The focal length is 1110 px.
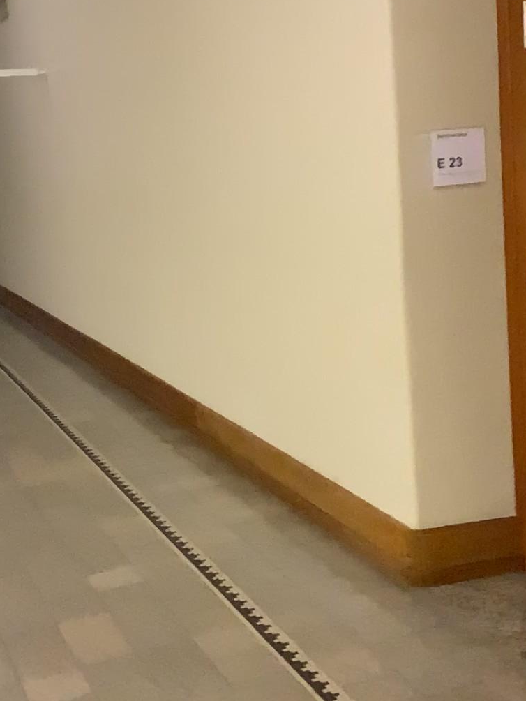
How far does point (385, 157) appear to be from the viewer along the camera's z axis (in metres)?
4.02

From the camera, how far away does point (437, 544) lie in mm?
4286

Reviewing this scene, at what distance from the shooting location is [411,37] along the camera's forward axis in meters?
3.90

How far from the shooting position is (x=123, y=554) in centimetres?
479

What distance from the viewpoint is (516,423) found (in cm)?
427

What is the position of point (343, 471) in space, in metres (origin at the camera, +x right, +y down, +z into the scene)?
(0.35, 0.52, 4.76)

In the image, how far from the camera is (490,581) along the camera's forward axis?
429 cm

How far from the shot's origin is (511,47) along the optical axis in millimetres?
3960

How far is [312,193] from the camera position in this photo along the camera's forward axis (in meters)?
4.67

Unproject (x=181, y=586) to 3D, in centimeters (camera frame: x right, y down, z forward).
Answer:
(-32, 93, 444)

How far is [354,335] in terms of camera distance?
177 inches
